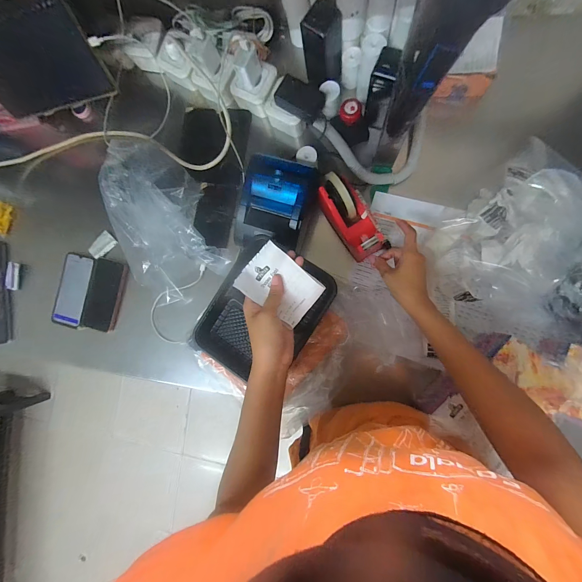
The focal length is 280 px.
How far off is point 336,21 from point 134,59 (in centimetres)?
45.7

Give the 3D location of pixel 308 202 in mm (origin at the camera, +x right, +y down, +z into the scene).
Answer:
(35, -171, 545)

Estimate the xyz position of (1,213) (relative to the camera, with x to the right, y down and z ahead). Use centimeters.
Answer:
(-70.8, -18.9, 68.5)

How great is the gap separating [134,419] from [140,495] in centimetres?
33.9

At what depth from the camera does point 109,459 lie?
1386mm

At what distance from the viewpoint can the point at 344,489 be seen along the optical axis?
222mm

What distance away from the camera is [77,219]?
0.77m

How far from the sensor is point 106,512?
1326mm

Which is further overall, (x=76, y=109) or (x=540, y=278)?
(x=76, y=109)

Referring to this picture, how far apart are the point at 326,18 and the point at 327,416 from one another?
0.69 metres

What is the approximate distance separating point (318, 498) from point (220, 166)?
1.949ft

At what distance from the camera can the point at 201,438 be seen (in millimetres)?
1396

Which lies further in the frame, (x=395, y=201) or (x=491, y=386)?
(x=395, y=201)

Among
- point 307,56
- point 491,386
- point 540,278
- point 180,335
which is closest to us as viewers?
point 491,386

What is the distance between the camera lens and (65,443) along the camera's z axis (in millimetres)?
1397

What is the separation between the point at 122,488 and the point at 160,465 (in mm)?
213

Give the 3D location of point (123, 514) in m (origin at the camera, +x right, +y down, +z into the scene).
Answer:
(-0.786, 1.047, 1.316)

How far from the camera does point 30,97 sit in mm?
647

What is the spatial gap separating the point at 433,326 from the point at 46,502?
6.261ft

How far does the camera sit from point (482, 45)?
46.8 centimetres

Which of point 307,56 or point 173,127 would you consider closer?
point 307,56

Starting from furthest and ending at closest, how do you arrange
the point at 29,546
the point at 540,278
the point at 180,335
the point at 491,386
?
the point at 29,546 > the point at 180,335 > the point at 540,278 > the point at 491,386

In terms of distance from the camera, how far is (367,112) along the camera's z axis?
0.54 metres
